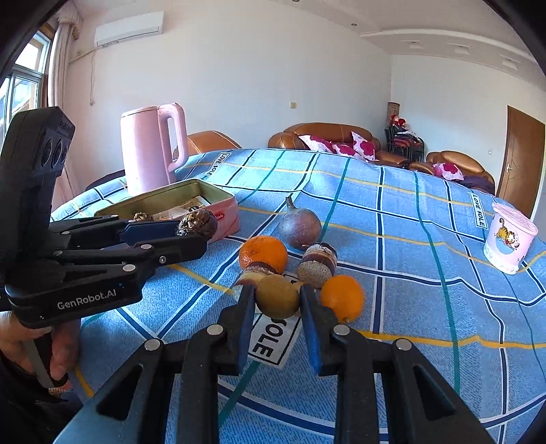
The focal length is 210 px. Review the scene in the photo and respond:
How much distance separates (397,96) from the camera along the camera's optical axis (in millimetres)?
3084

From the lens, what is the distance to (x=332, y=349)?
68 mm

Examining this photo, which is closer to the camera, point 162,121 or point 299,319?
point 299,319

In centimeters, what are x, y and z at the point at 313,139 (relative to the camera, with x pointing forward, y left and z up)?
(223.7, -43.7, 111.0)

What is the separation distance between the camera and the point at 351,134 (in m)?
2.77

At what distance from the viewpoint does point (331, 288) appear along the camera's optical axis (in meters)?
0.15

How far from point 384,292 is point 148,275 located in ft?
0.63

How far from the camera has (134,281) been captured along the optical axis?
81mm

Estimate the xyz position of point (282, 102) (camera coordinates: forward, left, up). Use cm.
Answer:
(236.1, -8.6, 173.6)

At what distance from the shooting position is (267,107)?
2300mm

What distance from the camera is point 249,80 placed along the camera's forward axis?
6.618 feet

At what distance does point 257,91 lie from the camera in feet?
7.00

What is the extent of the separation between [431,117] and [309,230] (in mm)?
4350

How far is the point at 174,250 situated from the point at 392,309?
17.9cm

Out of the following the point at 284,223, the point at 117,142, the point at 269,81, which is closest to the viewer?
the point at 284,223

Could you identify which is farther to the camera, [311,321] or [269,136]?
[269,136]

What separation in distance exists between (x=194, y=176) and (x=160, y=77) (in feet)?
6.96
